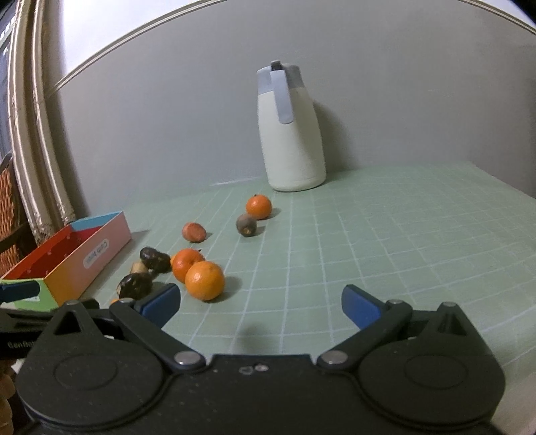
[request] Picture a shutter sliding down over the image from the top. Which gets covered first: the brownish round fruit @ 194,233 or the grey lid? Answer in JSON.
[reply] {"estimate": "the grey lid"}
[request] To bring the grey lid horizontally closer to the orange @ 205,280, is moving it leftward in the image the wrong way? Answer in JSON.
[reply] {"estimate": "no"}
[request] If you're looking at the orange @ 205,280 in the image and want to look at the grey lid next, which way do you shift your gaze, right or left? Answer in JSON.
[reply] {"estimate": "right"}
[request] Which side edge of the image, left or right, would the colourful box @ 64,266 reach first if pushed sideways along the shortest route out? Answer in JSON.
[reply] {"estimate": "left"}
